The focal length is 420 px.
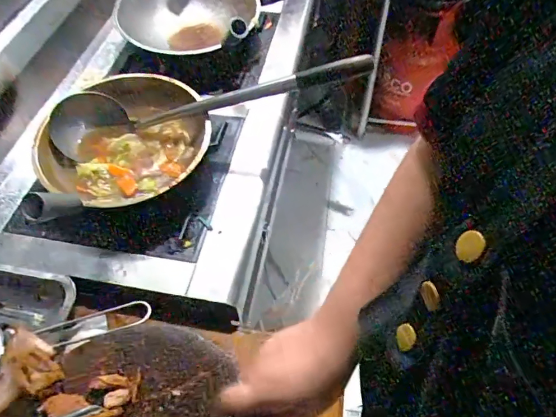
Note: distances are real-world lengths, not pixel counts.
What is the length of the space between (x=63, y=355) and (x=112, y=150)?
13.04 inches

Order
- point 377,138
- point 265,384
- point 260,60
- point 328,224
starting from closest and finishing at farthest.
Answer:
1. point 265,384
2. point 260,60
3. point 328,224
4. point 377,138

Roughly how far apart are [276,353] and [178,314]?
0.213 m

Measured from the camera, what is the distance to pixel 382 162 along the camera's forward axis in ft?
5.913

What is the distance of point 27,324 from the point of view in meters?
0.575

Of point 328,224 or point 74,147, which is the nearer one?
point 74,147

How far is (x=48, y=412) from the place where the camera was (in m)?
0.449

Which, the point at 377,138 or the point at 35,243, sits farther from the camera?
the point at 377,138

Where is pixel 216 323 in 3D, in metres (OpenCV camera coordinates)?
(-0.083, 0.156, 0.571)

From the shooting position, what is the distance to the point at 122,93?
0.714 metres

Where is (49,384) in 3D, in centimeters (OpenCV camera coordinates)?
(-25.0, 19.3, 46.2)

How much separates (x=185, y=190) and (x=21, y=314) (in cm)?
27.7

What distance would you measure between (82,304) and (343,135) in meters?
1.110

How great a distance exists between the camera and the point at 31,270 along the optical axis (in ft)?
1.892

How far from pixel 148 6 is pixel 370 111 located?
3.446 ft

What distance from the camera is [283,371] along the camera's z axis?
14.89 inches

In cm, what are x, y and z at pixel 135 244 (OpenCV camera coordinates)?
(-19.9, 5.0, 59.0)

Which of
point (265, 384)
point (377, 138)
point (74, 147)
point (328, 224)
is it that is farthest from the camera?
point (377, 138)

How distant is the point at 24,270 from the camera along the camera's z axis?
0.576 metres

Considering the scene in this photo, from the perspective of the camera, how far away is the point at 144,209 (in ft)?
1.923

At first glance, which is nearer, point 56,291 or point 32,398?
point 32,398

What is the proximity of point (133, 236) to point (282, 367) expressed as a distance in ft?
1.018

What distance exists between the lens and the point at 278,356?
39.8 centimetres
